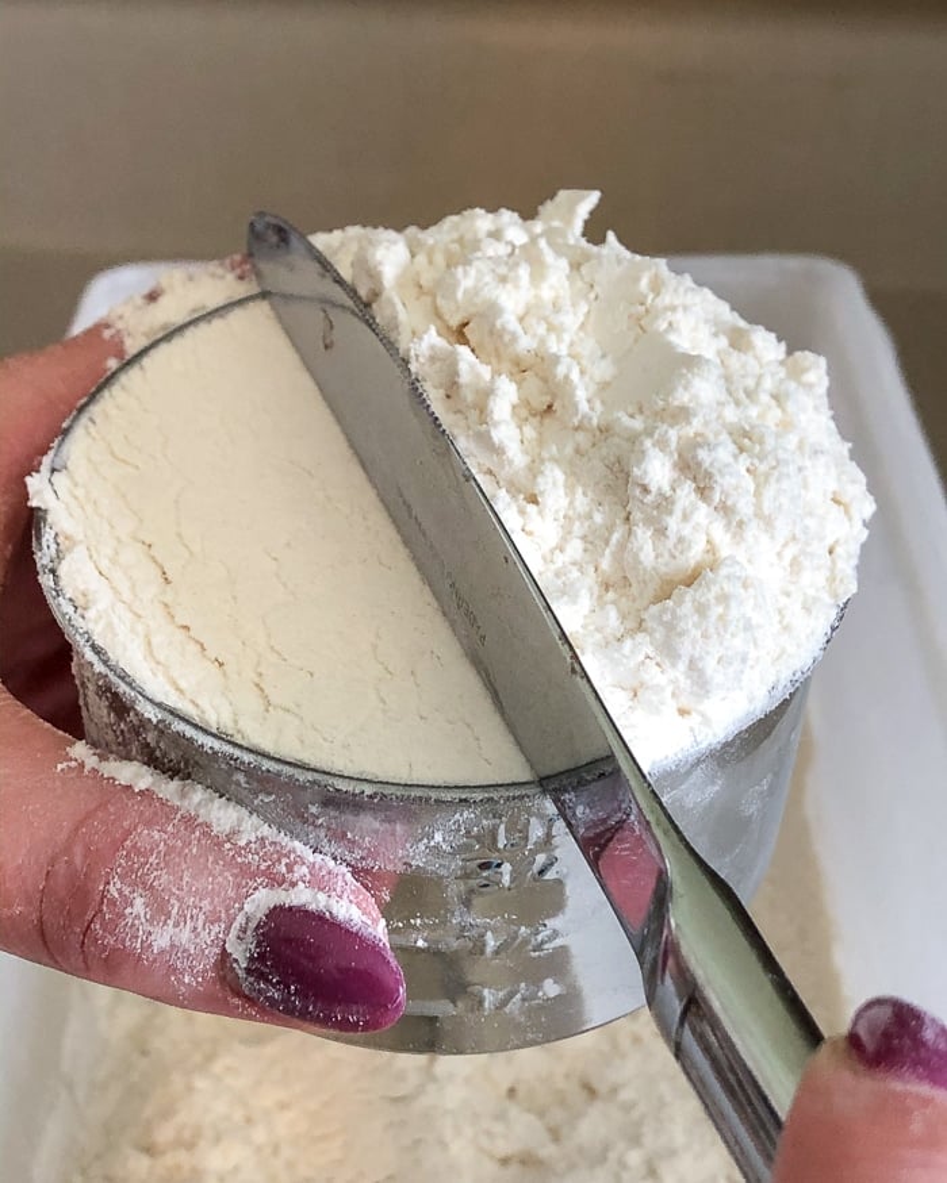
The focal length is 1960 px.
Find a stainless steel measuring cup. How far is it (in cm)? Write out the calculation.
Pixel: (459, 848)
Edge pixels: (85, 707), (746, 897)
Span in pixels = √((746 - 85)² + (897 - 707)²) = 688 px
Physical span ≈ 6.8 cm
Depth = focal length × physical span / span in pixels = 1960 × 6.8 / 688 = 19.4 cm
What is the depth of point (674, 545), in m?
0.189
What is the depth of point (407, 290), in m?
0.215
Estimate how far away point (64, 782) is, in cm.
19.9
